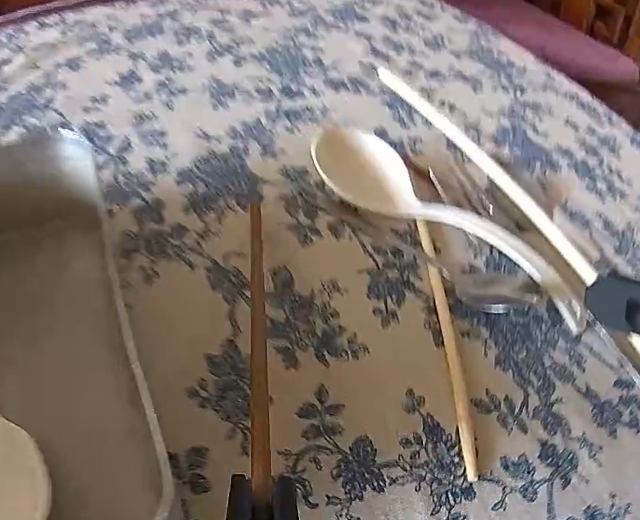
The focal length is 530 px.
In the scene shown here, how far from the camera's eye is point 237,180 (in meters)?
0.300

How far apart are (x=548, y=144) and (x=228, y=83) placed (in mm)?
257

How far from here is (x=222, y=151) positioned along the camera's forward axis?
12.69 inches

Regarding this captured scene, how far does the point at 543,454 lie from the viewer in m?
0.190

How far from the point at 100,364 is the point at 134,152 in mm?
164

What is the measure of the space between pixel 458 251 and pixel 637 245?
147 millimetres

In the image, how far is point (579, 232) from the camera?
1.012 ft

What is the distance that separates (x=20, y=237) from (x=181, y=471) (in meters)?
0.161

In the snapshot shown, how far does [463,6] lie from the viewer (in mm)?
1055

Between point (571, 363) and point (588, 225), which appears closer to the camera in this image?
point (571, 363)

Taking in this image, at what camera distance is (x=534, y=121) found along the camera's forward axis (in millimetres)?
422

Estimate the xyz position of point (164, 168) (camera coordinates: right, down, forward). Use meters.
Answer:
(-0.091, -0.057, 0.304)

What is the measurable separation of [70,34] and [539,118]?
0.475 m

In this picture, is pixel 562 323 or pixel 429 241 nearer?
pixel 562 323

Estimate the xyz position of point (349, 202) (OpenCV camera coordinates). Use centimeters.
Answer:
(1.5, -3.1, 27.6)

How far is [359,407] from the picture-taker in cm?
19.8

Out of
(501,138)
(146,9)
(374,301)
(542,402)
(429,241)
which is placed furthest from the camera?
(146,9)

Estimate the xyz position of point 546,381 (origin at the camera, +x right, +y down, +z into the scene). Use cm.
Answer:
(10.3, 5.0, 21.7)

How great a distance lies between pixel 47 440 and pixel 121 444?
30 millimetres

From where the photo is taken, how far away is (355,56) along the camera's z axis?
471 mm

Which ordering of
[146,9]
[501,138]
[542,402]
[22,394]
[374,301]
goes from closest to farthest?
[22,394] → [542,402] → [374,301] → [501,138] → [146,9]

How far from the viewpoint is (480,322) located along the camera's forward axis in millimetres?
239

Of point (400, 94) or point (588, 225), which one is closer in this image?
point (588, 225)
